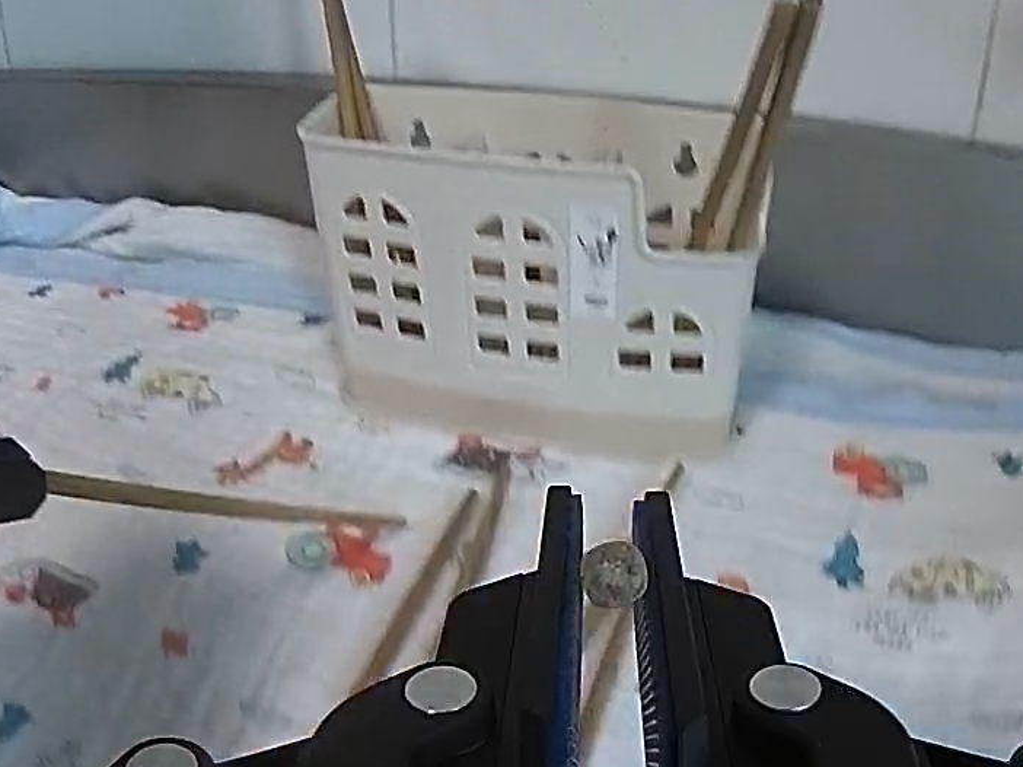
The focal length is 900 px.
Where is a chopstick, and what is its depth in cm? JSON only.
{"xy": [233, 508], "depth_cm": 36.3}
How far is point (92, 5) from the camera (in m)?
0.520
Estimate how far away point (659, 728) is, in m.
0.081
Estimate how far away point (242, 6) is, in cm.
50.3
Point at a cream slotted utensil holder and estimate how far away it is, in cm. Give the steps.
Position in the image: (526, 277)
Endpoints: (325, 255), (752, 287)
Apparent size = √((752 − 325)² + (287 − 255)²) = 428 px
Physical size ≈ 18.6 cm
Depth = focal length × physical size ÷ apparent size = 900 × 18.6 ÷ 428 = 39.1 cm
